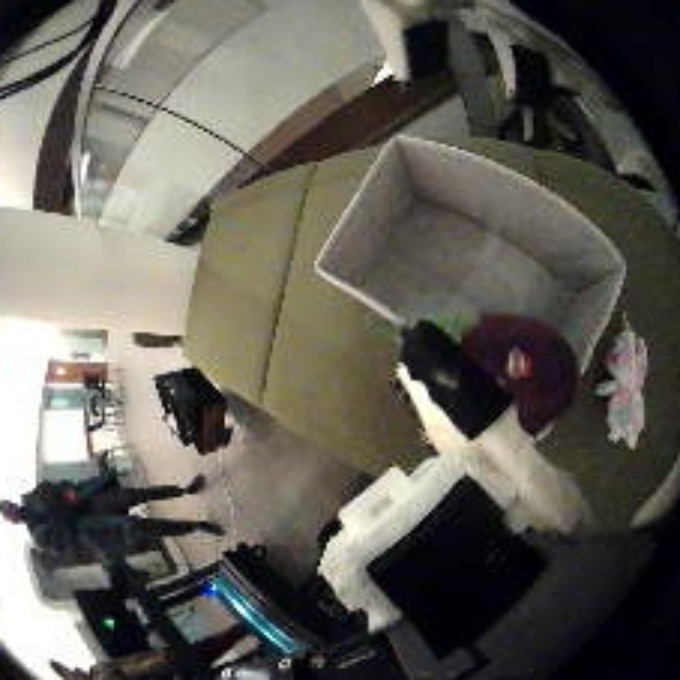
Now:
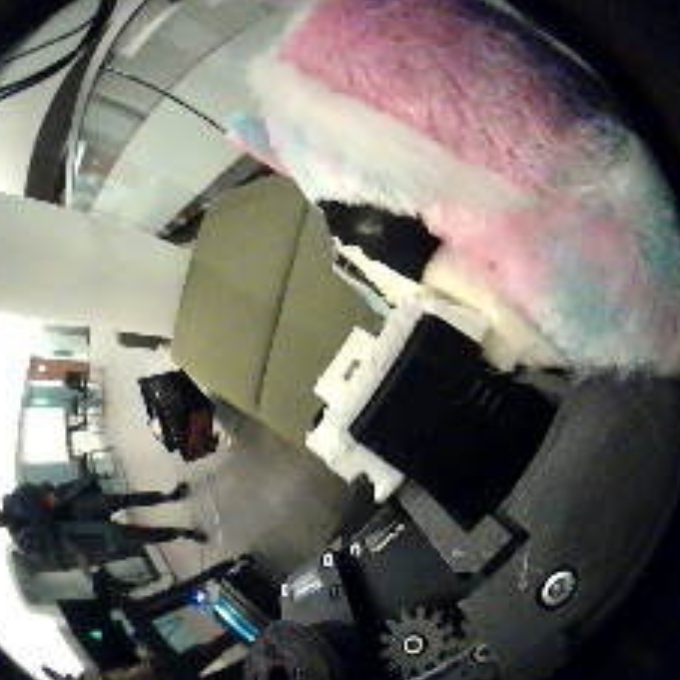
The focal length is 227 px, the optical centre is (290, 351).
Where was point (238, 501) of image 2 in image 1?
[251, 493]
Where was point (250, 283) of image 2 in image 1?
[252, 282]
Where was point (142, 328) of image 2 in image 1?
[154, 328]
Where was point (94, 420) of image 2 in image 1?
[112, 419]
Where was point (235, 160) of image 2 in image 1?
[236, 161]
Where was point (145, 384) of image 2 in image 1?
[160, 382]
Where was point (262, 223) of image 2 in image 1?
[262, 224]
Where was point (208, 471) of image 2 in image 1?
[222, 464]
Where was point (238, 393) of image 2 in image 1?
[246, 391]
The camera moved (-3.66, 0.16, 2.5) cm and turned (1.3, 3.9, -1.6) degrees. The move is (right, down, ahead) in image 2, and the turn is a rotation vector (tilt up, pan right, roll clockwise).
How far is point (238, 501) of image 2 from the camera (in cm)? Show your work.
Match in image 1: (251, 493)
Lens distortion: too large to triangulate
Depth by eye ~ 121.0 cm
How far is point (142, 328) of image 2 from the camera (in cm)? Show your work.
Match in image 1: (154, 328)
Lens distortion: too large to triangulate
Depth by eye ~ 104.2 cm
